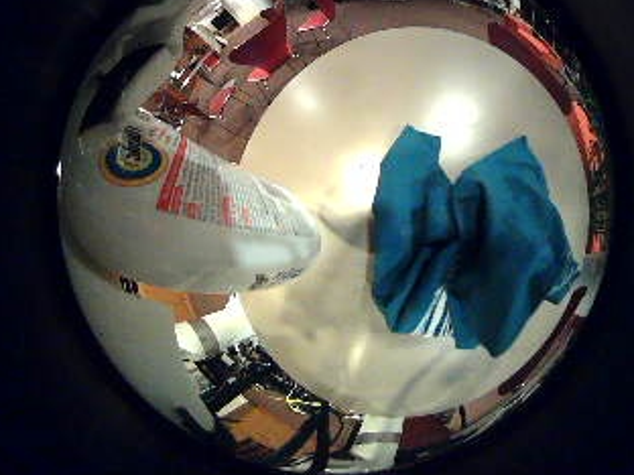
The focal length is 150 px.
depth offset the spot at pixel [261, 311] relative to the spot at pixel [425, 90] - 6.2 inches
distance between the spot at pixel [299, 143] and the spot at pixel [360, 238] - 7.7 inches
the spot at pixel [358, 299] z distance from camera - 8.4 inches
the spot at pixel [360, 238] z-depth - 8.0 inches
